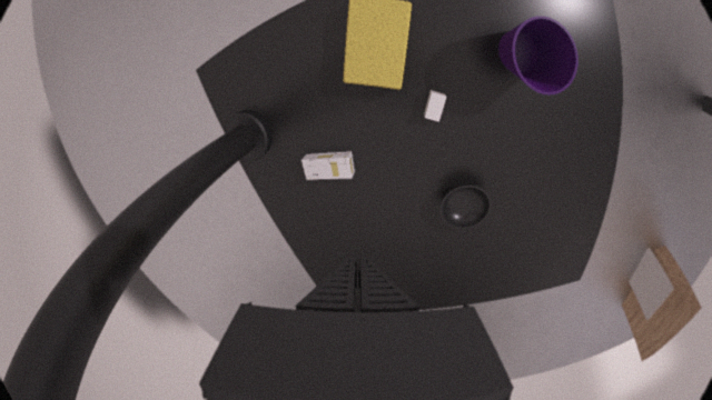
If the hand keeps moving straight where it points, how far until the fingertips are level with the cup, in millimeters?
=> 152
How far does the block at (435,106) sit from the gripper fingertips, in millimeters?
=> 244
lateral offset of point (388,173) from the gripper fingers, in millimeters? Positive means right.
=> 47
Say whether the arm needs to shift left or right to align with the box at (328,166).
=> left
